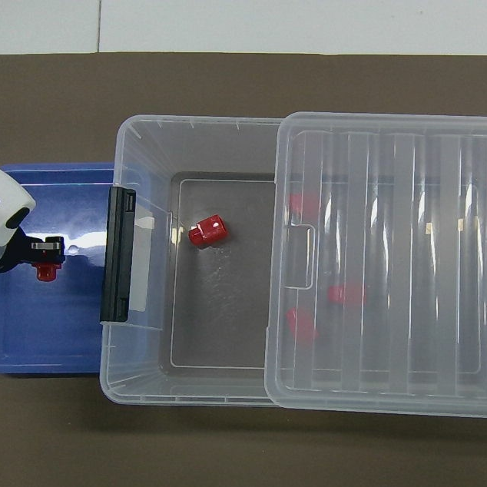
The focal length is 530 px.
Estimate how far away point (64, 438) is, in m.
0.817
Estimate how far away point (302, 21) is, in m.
0.913
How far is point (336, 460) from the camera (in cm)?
81.9
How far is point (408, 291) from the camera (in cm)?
66.9
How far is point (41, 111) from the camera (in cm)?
88.8
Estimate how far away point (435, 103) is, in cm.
89.0
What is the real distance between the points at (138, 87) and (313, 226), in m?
0.438
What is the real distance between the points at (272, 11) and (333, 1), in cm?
10.8
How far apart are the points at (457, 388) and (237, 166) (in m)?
0.497
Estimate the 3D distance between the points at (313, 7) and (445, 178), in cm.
43.9
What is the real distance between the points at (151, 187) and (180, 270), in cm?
14.4
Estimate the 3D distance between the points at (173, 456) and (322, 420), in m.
0.239
